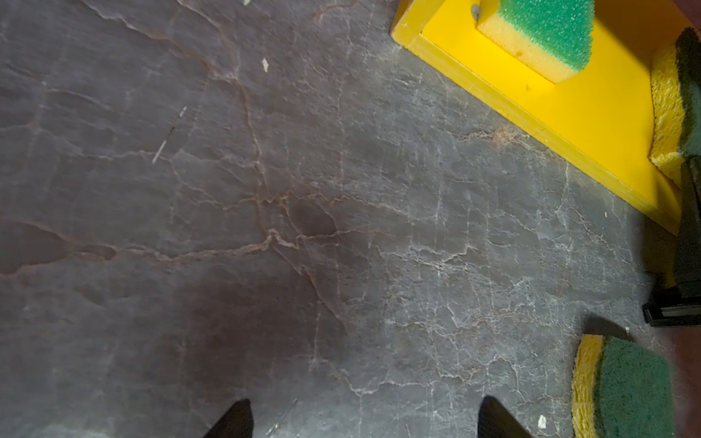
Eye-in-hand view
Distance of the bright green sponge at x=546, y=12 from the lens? 17.8 cm
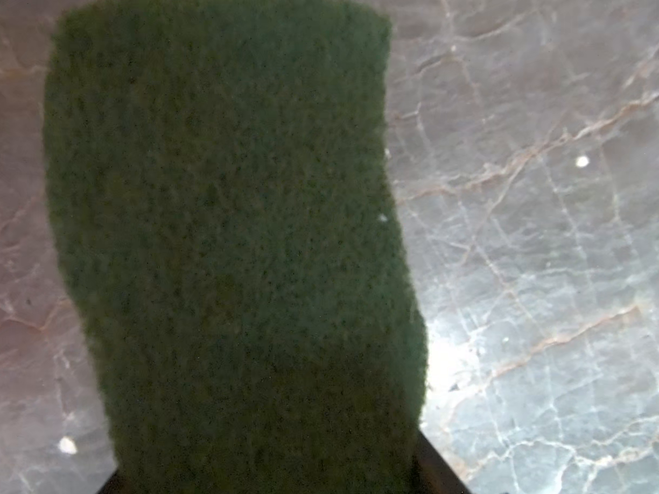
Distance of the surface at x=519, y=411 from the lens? 11.2 cm
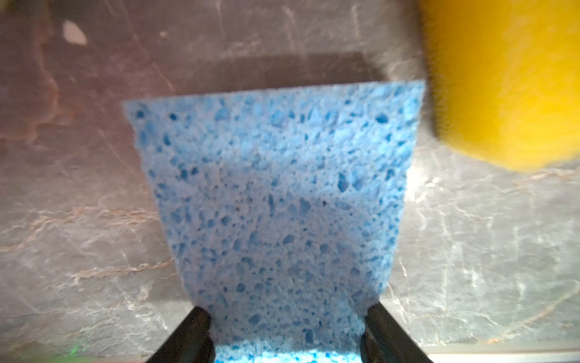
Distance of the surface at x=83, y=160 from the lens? 7.8 cm
